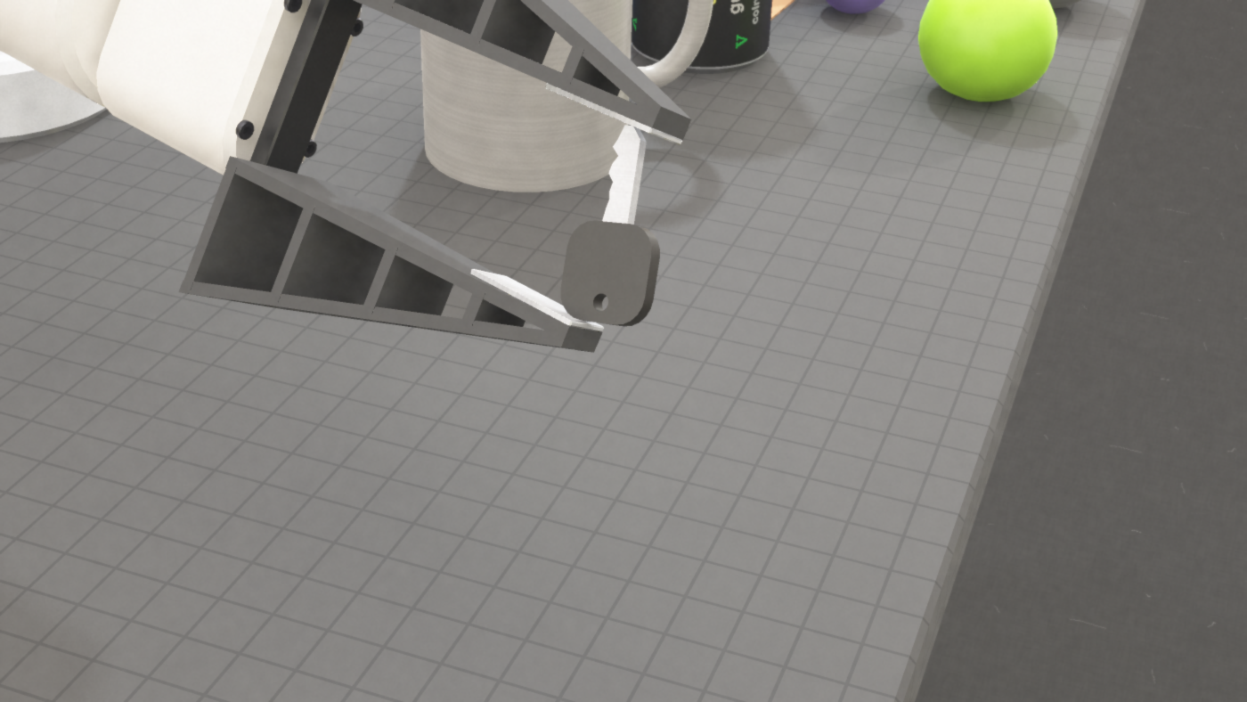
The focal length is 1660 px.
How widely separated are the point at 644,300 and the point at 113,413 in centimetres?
23.4

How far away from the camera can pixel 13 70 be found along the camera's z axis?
675 mm

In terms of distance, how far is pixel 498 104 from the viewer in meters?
0.65

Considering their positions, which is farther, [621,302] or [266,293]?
[266,293]

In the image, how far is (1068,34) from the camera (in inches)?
32.78

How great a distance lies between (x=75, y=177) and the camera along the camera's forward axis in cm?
66.5

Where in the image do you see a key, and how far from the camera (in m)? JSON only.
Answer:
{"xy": [614, 249], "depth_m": 0.368}

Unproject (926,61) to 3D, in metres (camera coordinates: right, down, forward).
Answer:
(0.136, -0.130, 0.747)

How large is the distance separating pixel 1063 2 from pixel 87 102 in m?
0.48

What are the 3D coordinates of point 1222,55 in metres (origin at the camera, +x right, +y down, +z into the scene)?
(1.167, -0.575, 3.240)

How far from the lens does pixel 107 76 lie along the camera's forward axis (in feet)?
1.46

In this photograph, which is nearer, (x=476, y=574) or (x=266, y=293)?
(x=266, y=293)

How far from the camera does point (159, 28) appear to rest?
0.43 meters

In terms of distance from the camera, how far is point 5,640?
0.44 m

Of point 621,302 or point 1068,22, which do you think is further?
point 1068,22

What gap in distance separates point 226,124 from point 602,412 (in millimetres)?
168

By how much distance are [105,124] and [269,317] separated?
184mm

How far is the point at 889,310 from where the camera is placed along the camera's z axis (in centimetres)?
59.5
